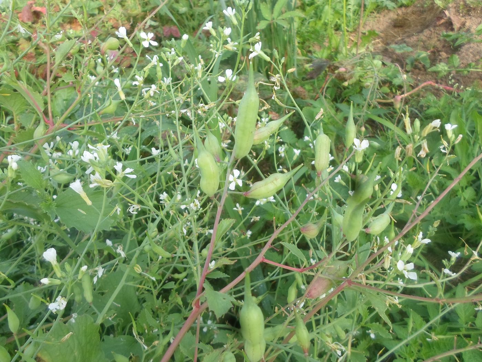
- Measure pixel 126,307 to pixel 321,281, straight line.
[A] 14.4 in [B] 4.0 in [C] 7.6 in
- [C] 7.6 in
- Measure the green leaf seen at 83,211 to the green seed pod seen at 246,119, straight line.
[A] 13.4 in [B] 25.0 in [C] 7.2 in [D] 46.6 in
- [C] 7.2 in
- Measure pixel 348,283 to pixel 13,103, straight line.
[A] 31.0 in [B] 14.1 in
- [B] 14.1 in
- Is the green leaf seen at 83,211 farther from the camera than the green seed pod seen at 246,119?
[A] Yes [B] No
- [A] Yes
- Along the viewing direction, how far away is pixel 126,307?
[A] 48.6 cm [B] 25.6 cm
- [A] 48.6 cm
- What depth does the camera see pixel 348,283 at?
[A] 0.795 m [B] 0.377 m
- [B] 0.377 m
